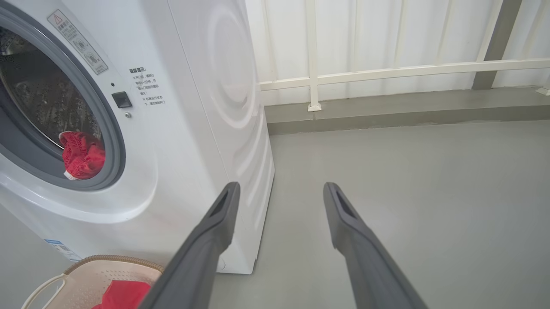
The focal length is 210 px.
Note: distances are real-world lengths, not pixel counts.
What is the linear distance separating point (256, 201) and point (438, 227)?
51.7 centimetres

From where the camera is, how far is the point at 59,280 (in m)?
0.455

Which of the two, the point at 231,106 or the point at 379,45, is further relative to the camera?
the point at 379,45

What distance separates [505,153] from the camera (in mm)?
775

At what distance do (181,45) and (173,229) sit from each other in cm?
34.6

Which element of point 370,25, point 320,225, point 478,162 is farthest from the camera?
point 370,25

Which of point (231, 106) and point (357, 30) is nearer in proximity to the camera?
point (231, 106)

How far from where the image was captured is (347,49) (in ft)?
3.556

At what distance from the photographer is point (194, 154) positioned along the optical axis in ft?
1.031

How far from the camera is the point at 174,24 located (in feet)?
0.845

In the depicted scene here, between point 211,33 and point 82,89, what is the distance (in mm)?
213

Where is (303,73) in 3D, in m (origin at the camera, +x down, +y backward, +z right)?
(-0.558, -1.178, 0.162)

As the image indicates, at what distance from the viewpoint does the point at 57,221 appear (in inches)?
19.31

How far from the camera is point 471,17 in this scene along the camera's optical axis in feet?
2.951

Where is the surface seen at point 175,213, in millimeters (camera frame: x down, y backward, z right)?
(80, -406, -190)

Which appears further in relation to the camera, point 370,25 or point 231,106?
point 370,25

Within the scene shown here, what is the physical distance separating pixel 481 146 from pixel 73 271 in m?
1.414

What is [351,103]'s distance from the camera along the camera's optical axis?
3.969 feet

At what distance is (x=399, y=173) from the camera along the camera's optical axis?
0.786 metres

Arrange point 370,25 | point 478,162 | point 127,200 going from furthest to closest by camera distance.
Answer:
point 370,25 > point 478,162 > point 127,200

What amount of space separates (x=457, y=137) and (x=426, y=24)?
54.8cm

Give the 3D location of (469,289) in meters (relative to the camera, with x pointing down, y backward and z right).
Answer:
(0.260, -0.442, 0.432)

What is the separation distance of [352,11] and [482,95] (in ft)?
2.673
